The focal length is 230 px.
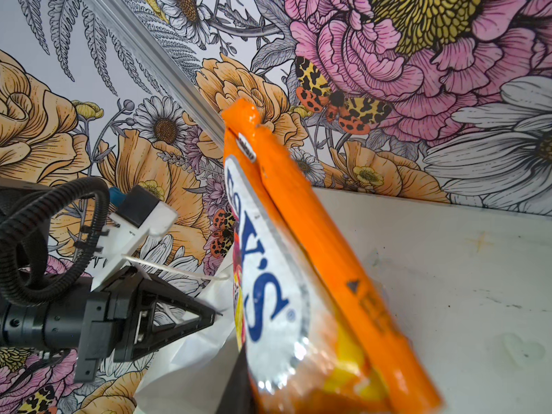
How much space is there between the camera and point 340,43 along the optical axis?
11.48 inches

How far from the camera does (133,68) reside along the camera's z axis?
0.474 m

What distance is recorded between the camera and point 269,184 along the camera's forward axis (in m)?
0.082

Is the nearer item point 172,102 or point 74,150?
point 74,150

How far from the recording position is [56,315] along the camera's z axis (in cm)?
18.3

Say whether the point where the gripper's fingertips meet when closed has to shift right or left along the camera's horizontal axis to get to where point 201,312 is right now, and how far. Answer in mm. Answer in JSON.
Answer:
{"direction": "left", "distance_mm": 77}

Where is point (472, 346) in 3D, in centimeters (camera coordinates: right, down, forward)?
(25.2, 16.7, 29.3)

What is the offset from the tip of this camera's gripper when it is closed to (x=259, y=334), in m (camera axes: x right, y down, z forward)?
(-0.004, -0.020, -0.028)

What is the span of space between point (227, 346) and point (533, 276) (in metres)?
0.396

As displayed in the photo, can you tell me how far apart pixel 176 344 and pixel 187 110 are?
48.3cm

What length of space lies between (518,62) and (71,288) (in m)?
0.441

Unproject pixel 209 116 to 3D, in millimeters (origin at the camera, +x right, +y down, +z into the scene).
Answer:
(-163, -205, 572)

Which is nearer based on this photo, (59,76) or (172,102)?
(59,76)

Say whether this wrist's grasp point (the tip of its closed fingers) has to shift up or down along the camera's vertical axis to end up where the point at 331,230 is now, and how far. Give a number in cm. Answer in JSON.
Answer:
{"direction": "up", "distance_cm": 4.8}

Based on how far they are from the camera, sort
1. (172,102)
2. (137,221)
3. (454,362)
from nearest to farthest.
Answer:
(137,221), (454,362), (172,102)

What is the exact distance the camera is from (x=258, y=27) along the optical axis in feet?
1.087

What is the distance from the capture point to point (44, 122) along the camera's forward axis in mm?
399

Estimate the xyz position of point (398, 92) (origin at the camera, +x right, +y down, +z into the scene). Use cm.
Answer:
(15.6, -13.4, 30.1)

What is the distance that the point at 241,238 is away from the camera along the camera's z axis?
8.4 centimetres

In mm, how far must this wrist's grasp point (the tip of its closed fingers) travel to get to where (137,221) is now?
179

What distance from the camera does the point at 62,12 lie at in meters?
0.398

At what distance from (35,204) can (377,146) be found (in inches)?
16.21

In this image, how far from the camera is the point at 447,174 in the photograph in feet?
1.185

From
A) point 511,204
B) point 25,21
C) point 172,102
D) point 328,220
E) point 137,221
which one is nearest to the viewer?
point 328,220

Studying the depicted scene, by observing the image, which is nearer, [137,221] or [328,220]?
[328,220]

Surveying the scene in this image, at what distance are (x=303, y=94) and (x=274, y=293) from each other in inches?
14.82

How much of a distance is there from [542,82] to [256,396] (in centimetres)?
33.9
